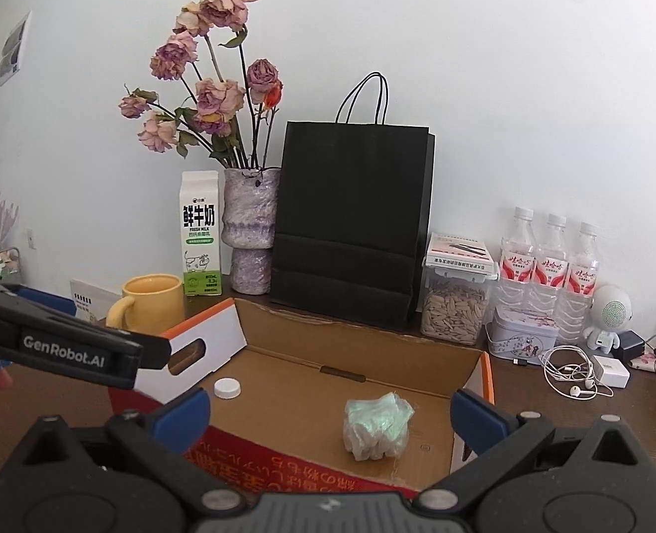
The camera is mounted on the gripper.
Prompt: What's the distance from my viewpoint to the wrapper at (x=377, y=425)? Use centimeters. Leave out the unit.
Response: 28.3

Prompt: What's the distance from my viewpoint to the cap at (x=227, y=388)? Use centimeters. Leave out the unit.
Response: 38.6

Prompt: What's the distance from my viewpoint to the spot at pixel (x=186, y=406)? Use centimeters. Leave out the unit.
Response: 10.6

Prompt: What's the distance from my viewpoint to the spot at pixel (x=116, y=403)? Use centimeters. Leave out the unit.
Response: 28.0

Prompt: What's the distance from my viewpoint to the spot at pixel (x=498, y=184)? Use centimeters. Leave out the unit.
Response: 59.0

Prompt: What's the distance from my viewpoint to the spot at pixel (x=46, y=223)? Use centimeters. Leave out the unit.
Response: 118.9

